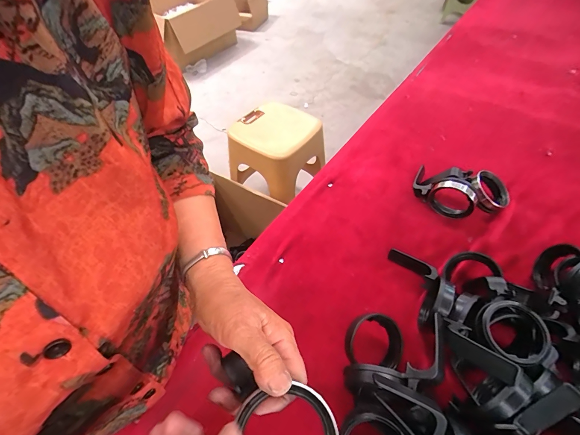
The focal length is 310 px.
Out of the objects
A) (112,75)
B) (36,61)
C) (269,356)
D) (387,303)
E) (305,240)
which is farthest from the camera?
(305,240)

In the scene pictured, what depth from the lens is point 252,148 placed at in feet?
3.566

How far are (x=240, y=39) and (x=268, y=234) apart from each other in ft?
8.191

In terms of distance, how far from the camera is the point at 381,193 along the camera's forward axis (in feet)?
1.854

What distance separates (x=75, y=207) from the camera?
0.172m

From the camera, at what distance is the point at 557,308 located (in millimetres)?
386

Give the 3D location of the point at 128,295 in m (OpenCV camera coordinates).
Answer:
(-0.107, 0.052, 0.205)

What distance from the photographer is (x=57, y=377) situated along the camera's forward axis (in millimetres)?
173

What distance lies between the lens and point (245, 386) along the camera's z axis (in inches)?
8.96

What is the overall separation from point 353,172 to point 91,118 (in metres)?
0.498

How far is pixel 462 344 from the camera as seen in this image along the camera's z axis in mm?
316

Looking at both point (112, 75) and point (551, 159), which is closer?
point (112, 75)

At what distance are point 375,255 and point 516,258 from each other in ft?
0.702

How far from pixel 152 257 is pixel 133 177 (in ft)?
0.206

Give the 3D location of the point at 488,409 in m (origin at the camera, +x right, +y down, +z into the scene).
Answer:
(0.188, 0.182, 0.292)

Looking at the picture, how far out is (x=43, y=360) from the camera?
0.165 meters

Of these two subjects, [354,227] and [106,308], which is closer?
[106,308]

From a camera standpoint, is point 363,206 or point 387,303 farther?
point 363,206

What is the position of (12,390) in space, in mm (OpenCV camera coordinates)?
(-138, 86, 153)

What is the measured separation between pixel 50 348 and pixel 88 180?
0.302ft

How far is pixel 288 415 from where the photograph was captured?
0.336 metres

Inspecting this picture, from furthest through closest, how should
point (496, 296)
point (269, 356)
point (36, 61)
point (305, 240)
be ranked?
point (305, 240)
point (496, 296)
point (269, 356)
point (36, 61)

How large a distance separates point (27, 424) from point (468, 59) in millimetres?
1063
